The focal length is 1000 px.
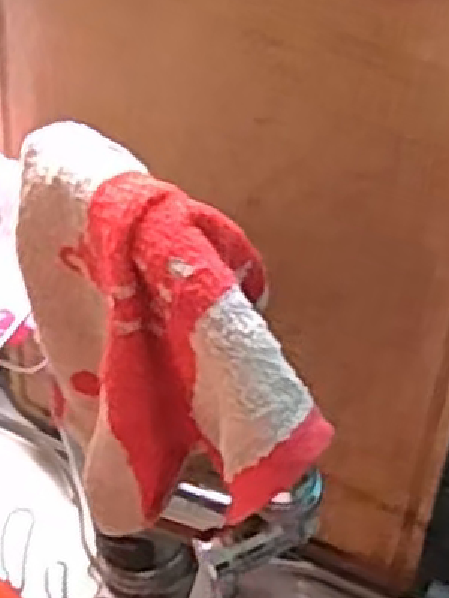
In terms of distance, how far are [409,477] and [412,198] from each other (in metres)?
0.166

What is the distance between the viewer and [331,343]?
0.538 meters

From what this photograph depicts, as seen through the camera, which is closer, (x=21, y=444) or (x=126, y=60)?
(x=126, y=60)

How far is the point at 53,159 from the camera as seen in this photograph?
1.218ft

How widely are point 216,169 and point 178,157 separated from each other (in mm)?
20

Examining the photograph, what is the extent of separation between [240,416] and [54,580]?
0.366 metres

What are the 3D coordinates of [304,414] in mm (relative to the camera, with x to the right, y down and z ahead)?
(26, 37, 326)

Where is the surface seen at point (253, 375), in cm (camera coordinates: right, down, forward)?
(0.9, 2.4, 31.7)

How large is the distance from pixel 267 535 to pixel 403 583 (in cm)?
23.9

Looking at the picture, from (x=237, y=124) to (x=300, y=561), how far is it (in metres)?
0.287

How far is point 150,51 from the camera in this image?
0.470 meters

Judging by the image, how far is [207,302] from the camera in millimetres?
318

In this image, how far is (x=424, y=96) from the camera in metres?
0.411

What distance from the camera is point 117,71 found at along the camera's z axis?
0.486 m

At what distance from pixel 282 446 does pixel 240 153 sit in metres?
0.202

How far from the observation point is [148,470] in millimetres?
409

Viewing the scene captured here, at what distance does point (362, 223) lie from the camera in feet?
1.544

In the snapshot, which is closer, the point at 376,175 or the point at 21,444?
the point at 376,175

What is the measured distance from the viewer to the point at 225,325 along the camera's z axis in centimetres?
31.6

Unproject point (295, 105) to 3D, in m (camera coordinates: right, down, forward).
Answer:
(0.033, -0.089, 0.451)
